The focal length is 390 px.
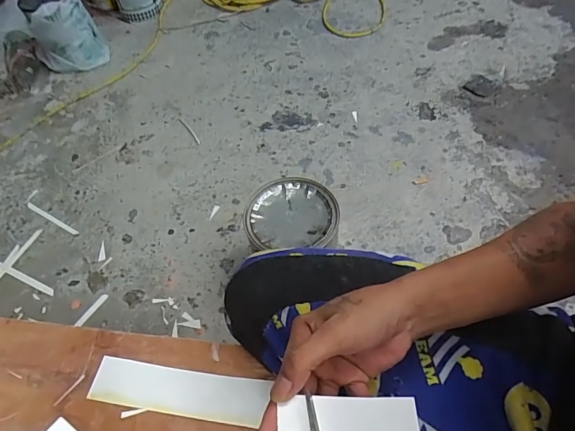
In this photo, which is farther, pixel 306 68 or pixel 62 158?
pixel 306 68

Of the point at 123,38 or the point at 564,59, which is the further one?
the point at 123,38

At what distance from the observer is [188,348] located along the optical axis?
51.7 cm

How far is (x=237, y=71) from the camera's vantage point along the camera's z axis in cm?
121.1

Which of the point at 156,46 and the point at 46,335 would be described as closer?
the point at 46,335

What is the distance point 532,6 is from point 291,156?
39.41 inches

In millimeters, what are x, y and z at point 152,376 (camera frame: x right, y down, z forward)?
(-173, 207, 500)

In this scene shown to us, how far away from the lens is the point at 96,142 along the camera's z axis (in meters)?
1.098

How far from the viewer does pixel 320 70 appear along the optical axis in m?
1.178

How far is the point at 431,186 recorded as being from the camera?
92.3 centimetres

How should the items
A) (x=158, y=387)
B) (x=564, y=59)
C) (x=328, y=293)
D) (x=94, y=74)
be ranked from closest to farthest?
(x=328, y=293), (x=158, y=387), (x=564, y=59), (x=94, y=74)

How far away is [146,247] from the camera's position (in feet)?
2.925

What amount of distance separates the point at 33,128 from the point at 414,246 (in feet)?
3.578

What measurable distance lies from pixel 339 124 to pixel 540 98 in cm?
54.8

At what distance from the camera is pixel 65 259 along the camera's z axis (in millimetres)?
888

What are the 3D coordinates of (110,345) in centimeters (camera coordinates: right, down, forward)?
(-23.8, 17.5, 52.5)

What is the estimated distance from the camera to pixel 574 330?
0.409m

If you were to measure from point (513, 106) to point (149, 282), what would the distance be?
1.025 metres

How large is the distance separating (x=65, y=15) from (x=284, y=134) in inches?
29.36

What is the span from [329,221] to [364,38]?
834mm

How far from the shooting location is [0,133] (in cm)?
114.1

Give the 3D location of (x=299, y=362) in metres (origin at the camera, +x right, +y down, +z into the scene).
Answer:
(0.009, 0.103, 0.275)

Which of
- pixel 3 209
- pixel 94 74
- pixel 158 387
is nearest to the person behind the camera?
pixel 158 387
